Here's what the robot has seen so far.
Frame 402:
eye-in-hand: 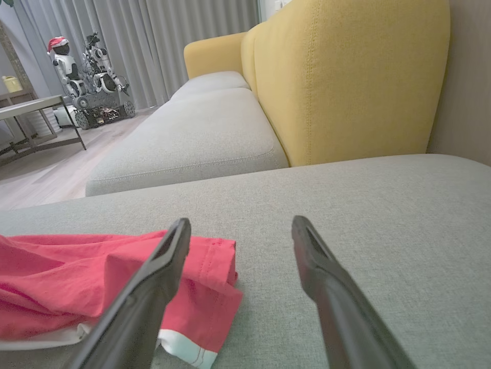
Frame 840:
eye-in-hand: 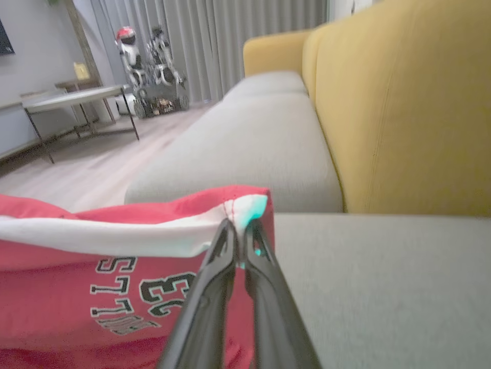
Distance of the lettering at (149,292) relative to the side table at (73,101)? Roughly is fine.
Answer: 234 cm.
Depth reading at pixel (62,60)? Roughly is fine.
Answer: 287 cm.
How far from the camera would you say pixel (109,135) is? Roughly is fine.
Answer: 264 cm.
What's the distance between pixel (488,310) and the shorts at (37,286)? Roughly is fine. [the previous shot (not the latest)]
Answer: 37 cm.
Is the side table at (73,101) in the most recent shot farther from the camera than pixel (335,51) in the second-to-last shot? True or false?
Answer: True.
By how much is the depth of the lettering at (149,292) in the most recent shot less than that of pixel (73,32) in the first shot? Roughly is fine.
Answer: 310 cm.
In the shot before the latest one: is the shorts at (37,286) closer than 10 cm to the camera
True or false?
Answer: False.
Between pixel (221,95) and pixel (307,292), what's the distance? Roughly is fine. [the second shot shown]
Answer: 378 cm.
